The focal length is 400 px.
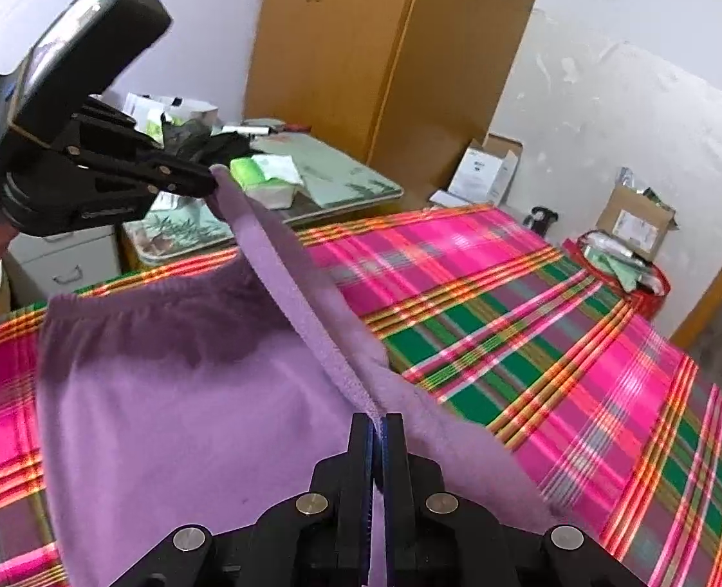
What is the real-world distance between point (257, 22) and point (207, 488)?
1.674 metres

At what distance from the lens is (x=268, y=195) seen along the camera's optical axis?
0.685 m

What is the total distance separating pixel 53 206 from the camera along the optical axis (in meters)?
0.126

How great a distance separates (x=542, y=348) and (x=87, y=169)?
402mm

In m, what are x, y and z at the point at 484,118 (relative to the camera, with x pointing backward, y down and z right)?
(-1.287, -0.638, 0.433)

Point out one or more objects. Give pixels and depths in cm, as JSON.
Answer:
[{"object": "wooden wardrobe", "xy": [383, 7], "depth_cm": 84.8}, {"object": "purple fleece garment", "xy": [176, 394], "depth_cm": 23.8}]

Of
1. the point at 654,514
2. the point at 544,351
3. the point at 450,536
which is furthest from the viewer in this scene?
the point at 544,351

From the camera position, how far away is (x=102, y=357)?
24.1cm

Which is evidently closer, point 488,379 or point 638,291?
point 488,379

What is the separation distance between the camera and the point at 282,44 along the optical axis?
3.956 feet

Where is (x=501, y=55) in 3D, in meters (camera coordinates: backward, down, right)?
(-1.114, -0.816, 0.460)

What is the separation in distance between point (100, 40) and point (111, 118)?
11.1 centimetres

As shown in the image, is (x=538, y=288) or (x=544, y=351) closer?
(x=544, y=351)

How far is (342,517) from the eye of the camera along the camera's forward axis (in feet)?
0.242

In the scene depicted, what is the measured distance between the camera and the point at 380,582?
169 millimetres

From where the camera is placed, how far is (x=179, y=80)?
1282 millimetres

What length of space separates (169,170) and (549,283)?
1.496 feet

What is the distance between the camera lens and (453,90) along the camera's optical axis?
1102 mm
